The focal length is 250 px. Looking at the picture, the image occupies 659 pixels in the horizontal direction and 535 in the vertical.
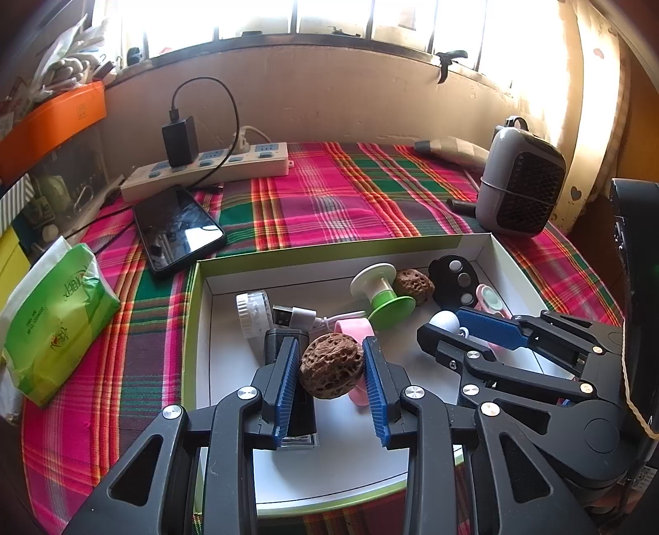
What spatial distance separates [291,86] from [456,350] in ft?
1.535

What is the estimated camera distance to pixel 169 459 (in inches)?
1.73

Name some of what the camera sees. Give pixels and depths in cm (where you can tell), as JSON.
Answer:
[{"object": "white round cap", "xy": [252, 309], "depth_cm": 13.8}, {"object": "brown walnut", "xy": [330, 371], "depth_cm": 9.9}, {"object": "black block", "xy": [302, 411], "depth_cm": 10.6}, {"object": "phone", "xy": [179, 229], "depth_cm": 21.2}, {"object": "USB cable", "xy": [295, 317]}]

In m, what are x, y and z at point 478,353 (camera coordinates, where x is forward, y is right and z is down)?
(0.107, 0.074, 0.037)

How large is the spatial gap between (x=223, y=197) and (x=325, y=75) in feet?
1.010

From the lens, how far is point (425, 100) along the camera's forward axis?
407mm

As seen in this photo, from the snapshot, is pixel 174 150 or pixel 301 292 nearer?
pixel 301 292

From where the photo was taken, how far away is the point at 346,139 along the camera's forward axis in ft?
1.488

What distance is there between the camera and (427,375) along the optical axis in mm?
143

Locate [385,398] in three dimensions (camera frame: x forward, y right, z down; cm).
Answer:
(7.5, 1.8, 3.9)

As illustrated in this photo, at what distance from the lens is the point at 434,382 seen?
0.140 meters

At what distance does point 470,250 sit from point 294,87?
0.401 meters

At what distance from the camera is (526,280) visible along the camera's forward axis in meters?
0.159

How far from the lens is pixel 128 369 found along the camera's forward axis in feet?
0.414

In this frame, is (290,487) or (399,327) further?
(399,327)

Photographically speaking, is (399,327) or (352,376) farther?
(399,327)

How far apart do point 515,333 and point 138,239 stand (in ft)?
1.118

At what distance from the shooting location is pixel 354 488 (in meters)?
0.097
